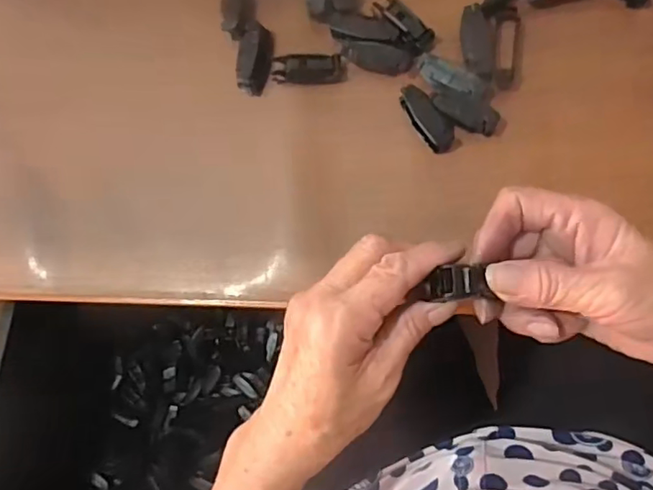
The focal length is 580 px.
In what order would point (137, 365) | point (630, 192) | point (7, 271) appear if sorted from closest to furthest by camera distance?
point (630, 192) < point (7, 271) < point (137, 365)

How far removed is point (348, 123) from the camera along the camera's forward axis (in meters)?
0.408

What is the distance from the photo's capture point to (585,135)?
0.395m

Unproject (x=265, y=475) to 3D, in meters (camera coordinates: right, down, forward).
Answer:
(-0.030, 0.115, 0.285)

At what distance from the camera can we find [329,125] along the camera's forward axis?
412 mm

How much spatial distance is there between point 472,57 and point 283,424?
0.269 metres

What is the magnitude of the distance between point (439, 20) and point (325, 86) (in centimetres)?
9.2

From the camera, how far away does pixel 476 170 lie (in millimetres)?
396

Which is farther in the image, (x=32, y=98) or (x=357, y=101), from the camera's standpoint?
(x=32, y=98)

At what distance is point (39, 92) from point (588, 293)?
41.7 cm

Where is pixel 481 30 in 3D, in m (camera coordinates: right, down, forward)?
(0.107, -0.146, 0.395)

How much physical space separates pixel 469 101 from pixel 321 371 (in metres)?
0.215

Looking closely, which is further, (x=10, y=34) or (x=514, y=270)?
(x=10, y=34)

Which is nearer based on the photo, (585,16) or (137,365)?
(585,16)

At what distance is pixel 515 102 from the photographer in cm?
39.9

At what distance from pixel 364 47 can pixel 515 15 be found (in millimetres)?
107

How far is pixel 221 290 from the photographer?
1.334ft

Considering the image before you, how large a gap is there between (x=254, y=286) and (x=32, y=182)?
19.6 centimetres

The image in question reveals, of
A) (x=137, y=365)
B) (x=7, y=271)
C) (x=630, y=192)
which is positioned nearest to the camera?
(x=630, y=192)

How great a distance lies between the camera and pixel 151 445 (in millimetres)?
964

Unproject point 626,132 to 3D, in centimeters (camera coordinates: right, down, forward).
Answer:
(20.6, -7.6, 38.9)

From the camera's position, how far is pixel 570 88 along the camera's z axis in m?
0.397

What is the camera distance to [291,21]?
0.419 m
